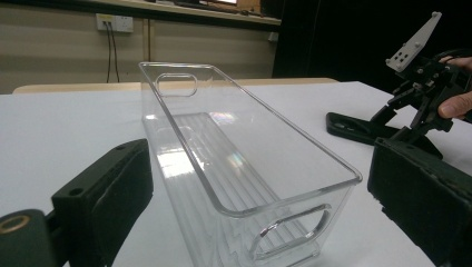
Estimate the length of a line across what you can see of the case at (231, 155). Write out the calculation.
Real size ≈ 12.8 cm
Opposite edges: (180, 225), (268, 106)
Size in pixels = √((268 - 180)² + (225 - 106)²) = 148 px
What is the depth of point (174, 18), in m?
1.06
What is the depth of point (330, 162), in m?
0.17
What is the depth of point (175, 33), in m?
1.49
